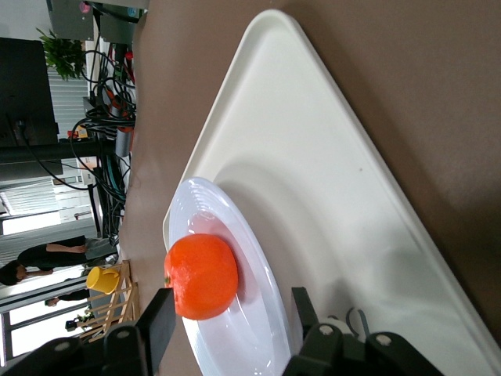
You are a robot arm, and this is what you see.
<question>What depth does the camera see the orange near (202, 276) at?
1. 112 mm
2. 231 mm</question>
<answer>2. 231 mm</answer>
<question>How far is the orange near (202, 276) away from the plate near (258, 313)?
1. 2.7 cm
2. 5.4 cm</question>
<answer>2. 5.4 cm</answer>
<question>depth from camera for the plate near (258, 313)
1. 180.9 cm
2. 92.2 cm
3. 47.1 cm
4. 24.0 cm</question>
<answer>4. 24.0 cm</answer>
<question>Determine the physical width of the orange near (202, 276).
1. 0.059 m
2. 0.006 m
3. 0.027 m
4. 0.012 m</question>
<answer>1. 0.059 m</answer>
